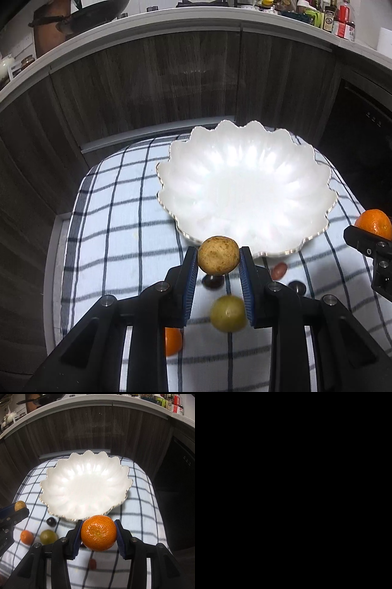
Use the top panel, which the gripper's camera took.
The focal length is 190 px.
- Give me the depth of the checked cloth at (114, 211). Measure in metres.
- 0.299 metres
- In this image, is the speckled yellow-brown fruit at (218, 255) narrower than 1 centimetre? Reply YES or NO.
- NO
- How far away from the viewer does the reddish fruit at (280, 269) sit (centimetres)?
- 23.4 centimetres
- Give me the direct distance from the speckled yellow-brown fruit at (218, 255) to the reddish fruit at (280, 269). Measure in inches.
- 6.4 inches
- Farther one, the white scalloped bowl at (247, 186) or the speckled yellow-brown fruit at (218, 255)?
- The white scalloped bowl
